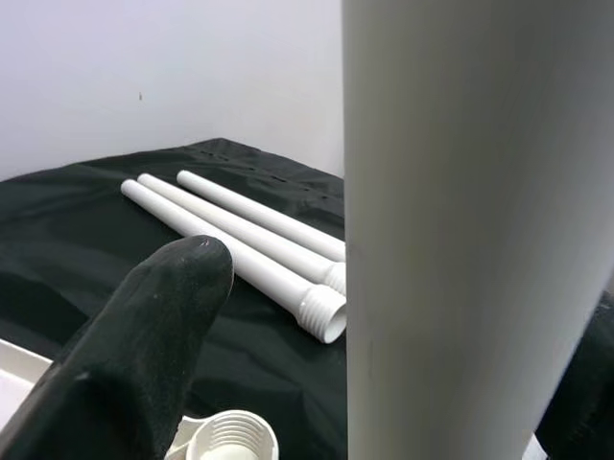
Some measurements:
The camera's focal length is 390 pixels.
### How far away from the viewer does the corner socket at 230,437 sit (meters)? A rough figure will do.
0.23 m.

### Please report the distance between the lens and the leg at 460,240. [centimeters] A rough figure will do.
6 cm.

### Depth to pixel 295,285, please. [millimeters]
358 mm.

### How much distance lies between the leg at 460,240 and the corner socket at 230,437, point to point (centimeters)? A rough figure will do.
22 cm.

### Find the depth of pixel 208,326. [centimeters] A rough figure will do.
8 cm.

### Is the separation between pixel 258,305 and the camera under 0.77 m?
Yes.

